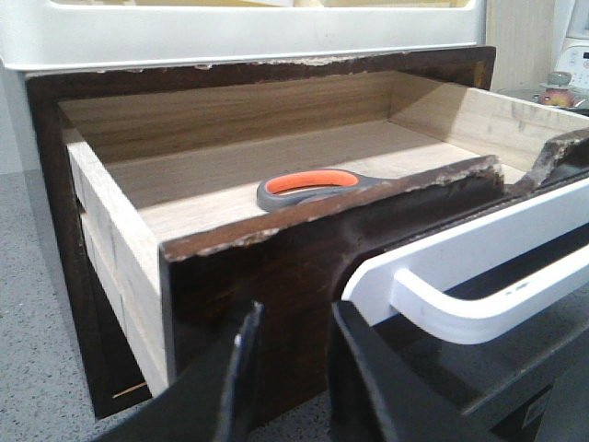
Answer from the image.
- Let me know the depth of pixel (456, 273).
A. 7.0 inches
B. 11.1 inches
- A.
- Measure the straight-line distance from pixel (411, 71) to pixel (116, 60).
A. 6.8 inches
B. 19.0 inches
C. 4.1 inches
D. 11.4 inches
- D.
- Less than 8.4 inches between the lens and pixel (411, 71)?
A. Yes
B. No
- B.
- Please determine how far apart pixel (456, 273) and pixel (71, 137) are.
A. 13.3 inches
B. 4.2 inches
C. 7.5 inches
- C.
- Any idea how far pixel (225, 155) is from pixel (443, 178)?
A. 4.7 inches
B. 8.8 inches
- B.
